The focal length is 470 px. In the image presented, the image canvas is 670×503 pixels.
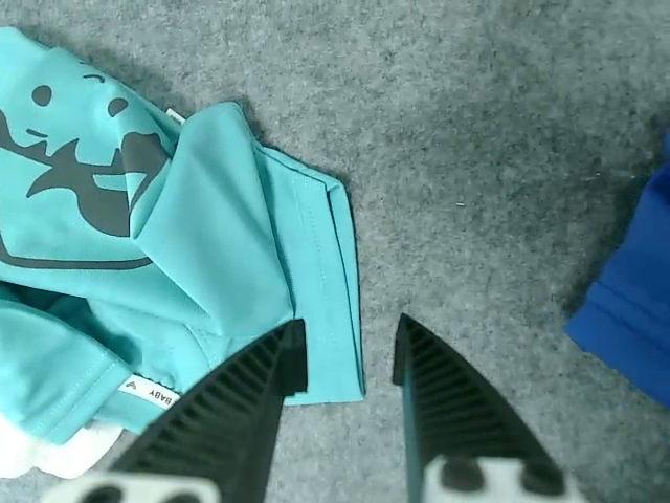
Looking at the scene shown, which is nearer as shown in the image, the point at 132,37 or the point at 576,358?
the point at 576,358

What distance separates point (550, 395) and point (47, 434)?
0.803 feet

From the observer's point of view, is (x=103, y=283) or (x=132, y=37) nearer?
(x=103, y=283)

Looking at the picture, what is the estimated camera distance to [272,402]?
10.6 cm

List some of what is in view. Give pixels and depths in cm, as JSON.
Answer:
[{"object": "blue shirt", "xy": [634, 304], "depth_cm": 20.0}, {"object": "teal shirt", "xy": [209, 242], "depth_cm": 20.9}]

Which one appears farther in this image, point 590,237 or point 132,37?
point 132,37

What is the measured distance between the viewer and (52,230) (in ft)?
0.694

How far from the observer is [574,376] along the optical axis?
0.220 meters

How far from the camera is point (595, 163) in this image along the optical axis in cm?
21.2

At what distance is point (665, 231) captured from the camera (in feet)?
0.638

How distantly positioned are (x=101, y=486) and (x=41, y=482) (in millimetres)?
260

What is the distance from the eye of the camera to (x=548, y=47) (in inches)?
8.35

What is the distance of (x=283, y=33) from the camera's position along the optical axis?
0.759 feet

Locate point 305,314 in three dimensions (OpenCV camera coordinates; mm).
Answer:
(-14, 31, 236)

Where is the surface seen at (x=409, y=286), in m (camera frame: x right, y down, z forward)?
(0.037, 0.017, 0.230)

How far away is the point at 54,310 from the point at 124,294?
0.157 feet

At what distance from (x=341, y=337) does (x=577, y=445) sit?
12.0 cm

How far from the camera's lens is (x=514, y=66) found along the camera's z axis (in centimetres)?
21.5
